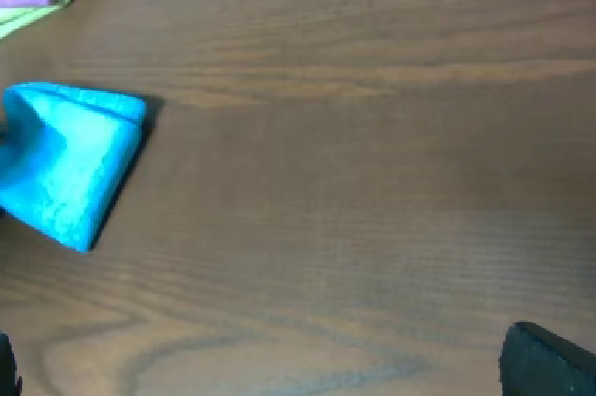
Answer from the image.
From the end effector fingertips to the blue cloth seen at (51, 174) it is 38.4 cm.
